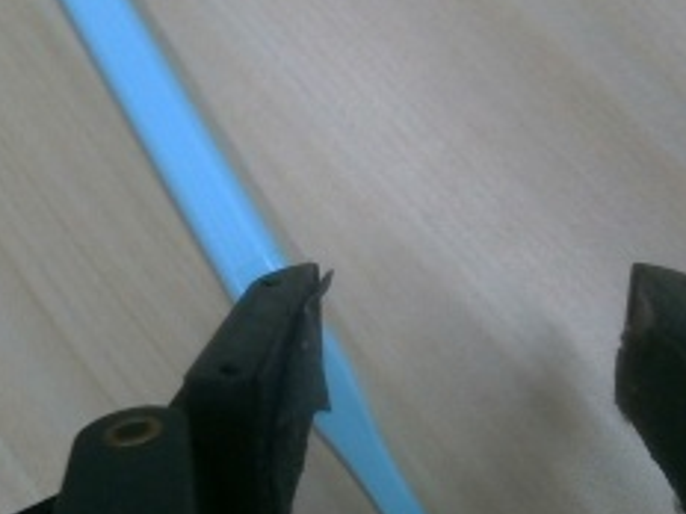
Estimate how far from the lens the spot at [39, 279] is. Looks like 141 mm.
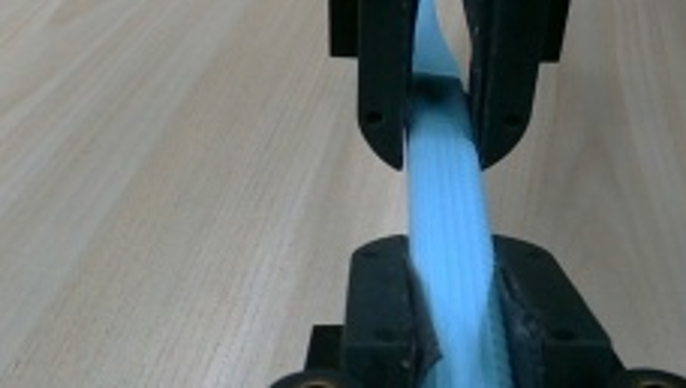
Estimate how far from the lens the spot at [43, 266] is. Looks like 170 mm.
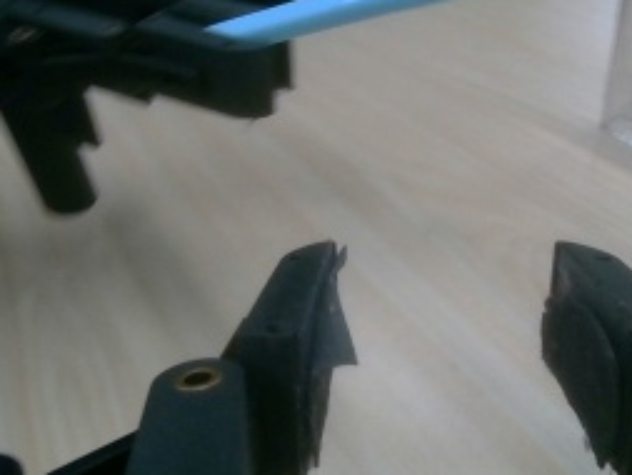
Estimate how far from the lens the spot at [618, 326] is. Looks like 68 mm.
